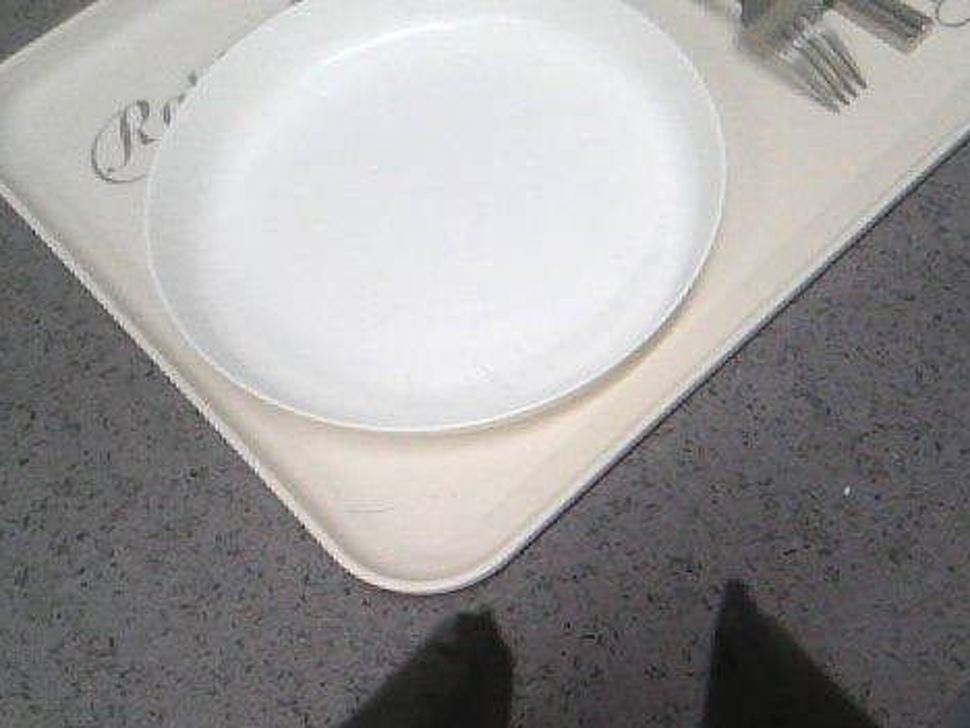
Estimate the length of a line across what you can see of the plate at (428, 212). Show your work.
True span ≈ 18.1 cm
Opposite edges: (146, 215), (720, 215)
Span in pixels = 720 - 146 = 574 px
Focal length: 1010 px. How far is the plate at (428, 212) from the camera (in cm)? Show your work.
Depth = focal length × true span / span in pixels = 1010 × 18.1 / 574 = 31.8 cm
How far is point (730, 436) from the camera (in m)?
0.302
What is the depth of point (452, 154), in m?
0.349
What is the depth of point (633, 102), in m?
0.352
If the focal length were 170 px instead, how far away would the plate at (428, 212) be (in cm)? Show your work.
Depth = focal length × true span / span in pixels = 170 × 18.1 / 574 = 5.4 cm
